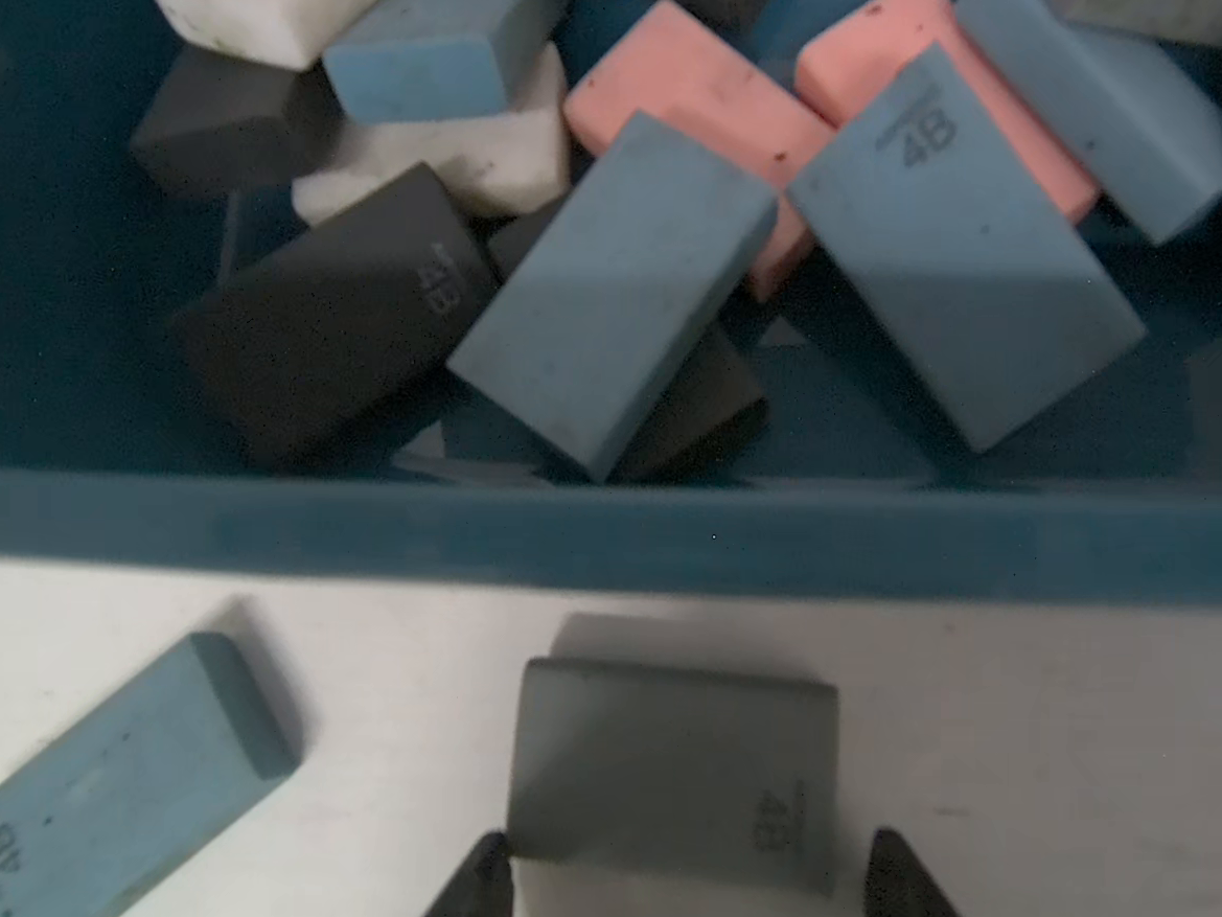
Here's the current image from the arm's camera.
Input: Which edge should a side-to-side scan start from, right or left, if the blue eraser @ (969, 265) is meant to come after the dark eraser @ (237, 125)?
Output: left
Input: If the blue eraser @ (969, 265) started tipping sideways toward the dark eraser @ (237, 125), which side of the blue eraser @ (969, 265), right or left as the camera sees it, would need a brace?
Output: left
